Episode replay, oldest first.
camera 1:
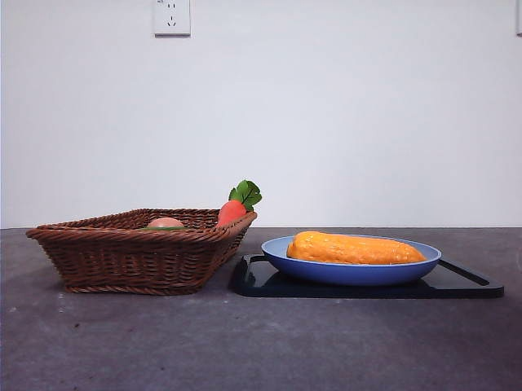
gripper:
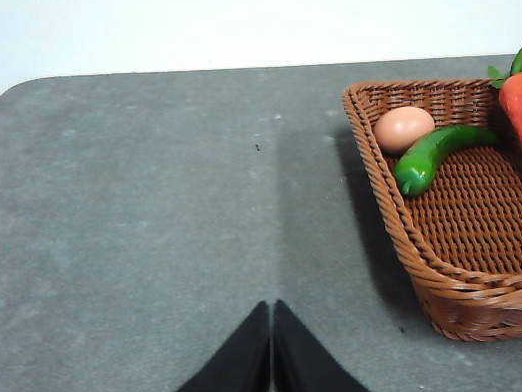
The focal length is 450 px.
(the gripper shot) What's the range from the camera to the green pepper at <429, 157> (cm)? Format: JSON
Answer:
{"value_cm": 36.0}
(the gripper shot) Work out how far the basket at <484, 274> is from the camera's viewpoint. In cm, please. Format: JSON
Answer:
{"value_cm": 20.4}
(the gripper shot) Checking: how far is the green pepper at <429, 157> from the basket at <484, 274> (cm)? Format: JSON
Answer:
{"value_cm": 17.3}
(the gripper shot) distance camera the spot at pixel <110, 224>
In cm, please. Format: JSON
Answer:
{"value_cm": 36.9}
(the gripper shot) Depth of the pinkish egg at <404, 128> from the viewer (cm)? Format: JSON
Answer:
{"value_cm": 40.2}
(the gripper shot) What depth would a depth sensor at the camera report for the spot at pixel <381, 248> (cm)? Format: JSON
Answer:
{"value_cm": 32.8}
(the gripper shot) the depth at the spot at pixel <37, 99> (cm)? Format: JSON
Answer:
{"value_cm": 62.3}
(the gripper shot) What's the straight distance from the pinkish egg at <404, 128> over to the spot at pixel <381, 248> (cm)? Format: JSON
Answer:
{"value_cm": 12.9}
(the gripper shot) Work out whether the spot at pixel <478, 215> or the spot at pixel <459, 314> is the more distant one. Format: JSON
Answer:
{"value": "spot at pixel <478, 215>"}
